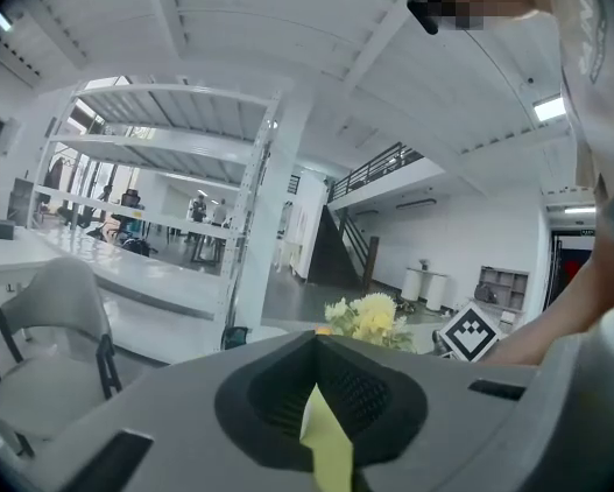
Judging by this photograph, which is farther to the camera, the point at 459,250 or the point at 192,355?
the point at 459,250

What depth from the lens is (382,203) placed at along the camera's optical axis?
497.4 centimetres

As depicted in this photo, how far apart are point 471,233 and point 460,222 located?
36.5 centimetres

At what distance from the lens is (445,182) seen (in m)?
2.82

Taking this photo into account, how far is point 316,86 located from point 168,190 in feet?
23.21

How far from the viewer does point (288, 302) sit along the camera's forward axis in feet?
7.21

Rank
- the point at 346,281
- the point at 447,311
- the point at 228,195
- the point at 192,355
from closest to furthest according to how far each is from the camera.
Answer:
1. the point at 192,355
2. the point at 447,311
3. the point at 346,281
4. the point at 228,195

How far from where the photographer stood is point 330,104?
1.58 m

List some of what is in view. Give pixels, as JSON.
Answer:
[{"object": "flowers", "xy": [365, 321]}]

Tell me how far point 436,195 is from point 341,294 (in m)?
3.29

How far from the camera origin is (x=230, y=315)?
1482 mm

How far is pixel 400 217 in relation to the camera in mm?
4664

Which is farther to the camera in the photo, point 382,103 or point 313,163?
point 313,163

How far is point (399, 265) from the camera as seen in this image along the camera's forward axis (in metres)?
4.41

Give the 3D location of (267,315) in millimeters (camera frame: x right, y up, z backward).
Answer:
(-406, -704, -1708)

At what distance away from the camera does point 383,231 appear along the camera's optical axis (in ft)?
17.18

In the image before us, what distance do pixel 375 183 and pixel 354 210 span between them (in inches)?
65.19

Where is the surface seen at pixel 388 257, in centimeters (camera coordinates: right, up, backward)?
(239.8, -33.7, -485.0)
